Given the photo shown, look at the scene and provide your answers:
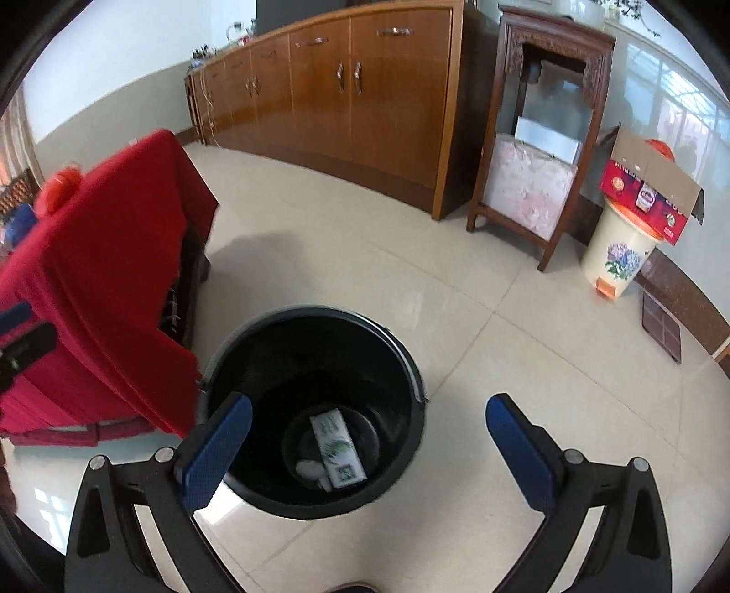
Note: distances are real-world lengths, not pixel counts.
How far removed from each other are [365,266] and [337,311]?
442mm

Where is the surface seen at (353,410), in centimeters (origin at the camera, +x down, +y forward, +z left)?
(16.8, 47.6, 2.6)

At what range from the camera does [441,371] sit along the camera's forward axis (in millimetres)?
557

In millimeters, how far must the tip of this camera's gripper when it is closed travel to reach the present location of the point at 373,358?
225

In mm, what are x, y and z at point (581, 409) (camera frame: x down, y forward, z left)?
(217, 478, -492)

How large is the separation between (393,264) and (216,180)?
1.174 metres

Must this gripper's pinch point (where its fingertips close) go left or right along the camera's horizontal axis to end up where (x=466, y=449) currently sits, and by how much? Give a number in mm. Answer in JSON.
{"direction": "right", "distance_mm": 180}

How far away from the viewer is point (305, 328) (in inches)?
13.83

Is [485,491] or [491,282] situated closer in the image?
[485,491]

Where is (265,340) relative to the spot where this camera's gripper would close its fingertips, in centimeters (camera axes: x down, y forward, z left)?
(-0.4, 21.1, 13.2)

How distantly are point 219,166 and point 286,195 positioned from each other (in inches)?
32.77

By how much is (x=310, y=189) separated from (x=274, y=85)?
0.628m

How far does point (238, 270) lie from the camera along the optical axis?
756 mm

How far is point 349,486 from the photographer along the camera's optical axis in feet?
1.250

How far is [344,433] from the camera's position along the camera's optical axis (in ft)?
1.427

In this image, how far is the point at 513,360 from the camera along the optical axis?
57.0 centimetres

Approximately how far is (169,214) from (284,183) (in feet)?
2.566

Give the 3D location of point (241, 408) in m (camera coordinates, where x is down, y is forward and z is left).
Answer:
(0.036, 0.095, 0.048)

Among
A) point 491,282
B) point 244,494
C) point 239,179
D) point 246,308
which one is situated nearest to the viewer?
point 244,494

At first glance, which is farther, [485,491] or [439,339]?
[439,339]

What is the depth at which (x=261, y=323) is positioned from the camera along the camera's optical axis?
326 mm

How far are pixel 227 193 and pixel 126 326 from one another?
3.685 feet

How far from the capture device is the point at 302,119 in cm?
101.2

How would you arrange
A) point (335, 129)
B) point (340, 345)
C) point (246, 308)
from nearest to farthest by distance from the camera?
point (340, 345) < point (246, 308) < point (335, 129)

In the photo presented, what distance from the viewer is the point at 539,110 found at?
68.6cm

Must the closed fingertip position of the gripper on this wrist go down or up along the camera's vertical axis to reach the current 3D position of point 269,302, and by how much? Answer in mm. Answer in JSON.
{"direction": "up", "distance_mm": 68}

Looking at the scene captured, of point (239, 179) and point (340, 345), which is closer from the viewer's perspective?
point (340, 345)
